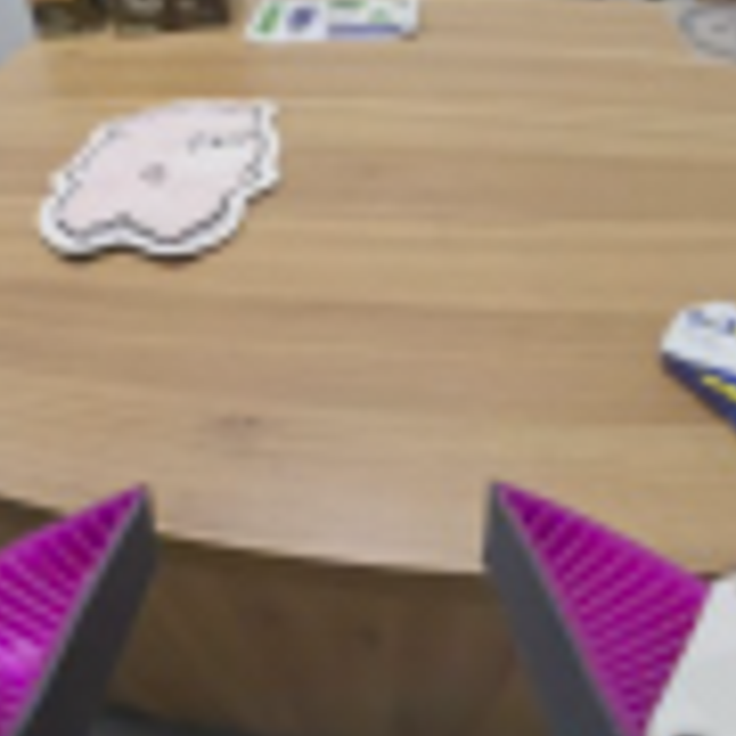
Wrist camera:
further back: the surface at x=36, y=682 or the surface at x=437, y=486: The surface at x=437, y=486.
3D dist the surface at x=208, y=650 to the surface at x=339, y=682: 11.4 centimetres.
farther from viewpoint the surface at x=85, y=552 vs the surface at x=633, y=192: The surface at x=633, y=192.
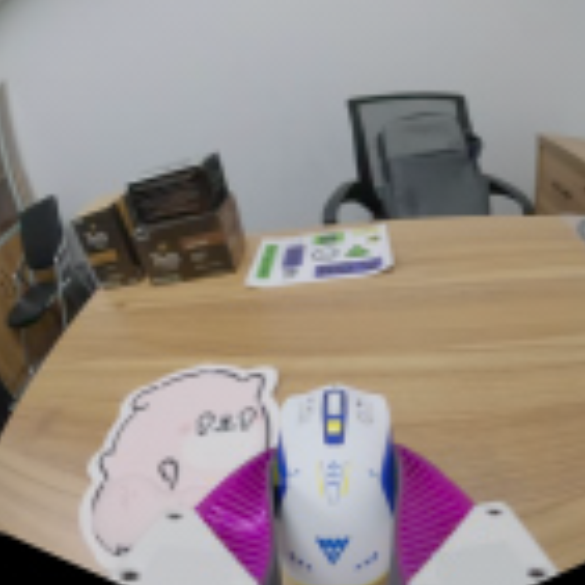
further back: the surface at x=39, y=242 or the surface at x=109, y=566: The surface at x=39, y=242.
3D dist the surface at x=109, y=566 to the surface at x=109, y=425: 16.7 centimetres.
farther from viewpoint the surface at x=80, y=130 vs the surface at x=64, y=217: The surface at x=64, y=217.
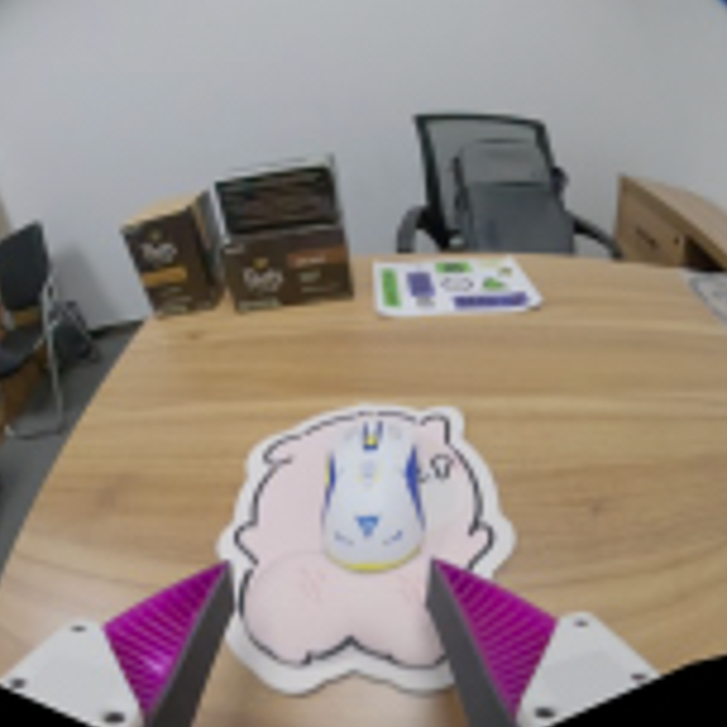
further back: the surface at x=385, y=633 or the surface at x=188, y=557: The surface at x=188, y=557.
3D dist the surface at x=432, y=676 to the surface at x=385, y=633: 3.9 centimetres.
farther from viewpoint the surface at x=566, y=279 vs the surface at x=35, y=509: The surface at x=566, y=279.
